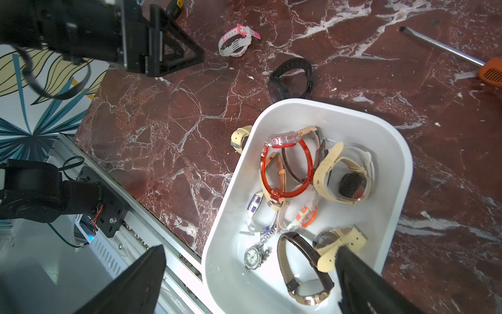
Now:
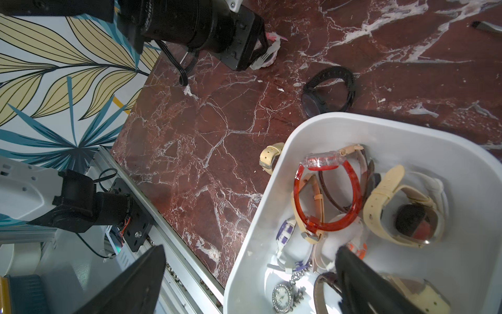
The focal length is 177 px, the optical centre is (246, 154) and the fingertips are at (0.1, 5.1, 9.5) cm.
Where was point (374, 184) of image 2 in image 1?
[323, 158]
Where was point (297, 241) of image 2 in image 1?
[264, 210]
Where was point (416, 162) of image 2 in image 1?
[355, 140]
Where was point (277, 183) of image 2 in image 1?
[246, 161]
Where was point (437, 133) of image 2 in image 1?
[369, 116]
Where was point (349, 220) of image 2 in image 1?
[304, 187]
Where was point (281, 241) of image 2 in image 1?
[250, 211]
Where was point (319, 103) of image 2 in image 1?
[282, 90]
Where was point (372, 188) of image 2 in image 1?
[321, 161]
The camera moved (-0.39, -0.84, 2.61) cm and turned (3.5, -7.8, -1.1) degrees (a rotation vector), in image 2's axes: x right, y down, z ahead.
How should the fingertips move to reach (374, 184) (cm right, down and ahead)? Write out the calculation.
Match in image 1: (323, 158)
Lens distortion: small
With the camera's turn undone = (323, 158) rotated by (-3.5, 7.8, 1.1) degrees = (354, 171)
Shift in x = 354 - 374 = -20 px
Pixels from centre = 354 - 246 = 108 px
Depth = (focal length × move right - pixels from centre × move ahead) / shift = (177 × (-0.39) - 108 × 2.61) / (-20) = (-69.03 - 281.88) / (-20) = -350.91 / (-20) = 17.5 cm
Right of the camera ≈ 12.7 cm
Down from the camera ≈ 2.8 cm
Offset = (right, down, depth) - fingertips = (12.7, 2.8, 17.5) - (0.1, 5.1, 9.5) = (12.6, -2.3, 8.0) cm
Between the fingers? no
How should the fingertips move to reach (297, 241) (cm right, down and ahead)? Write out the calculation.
Match in image 1: (264, 210)
Lens distortion: small, but non-square pixels can throw off triangulation
Depth by eye ≈ 21.9 cm
Right of the camera ≈ 6.3 cm
Down from the camera ≈ 10.0 cm
Offset = (right, down, depth) - fingertips = (6.3, 10.0, 21.9) - (0.1, 5.1, 9.5) = (6.2, 4.9, 12.4) cm
Between the fingers? no
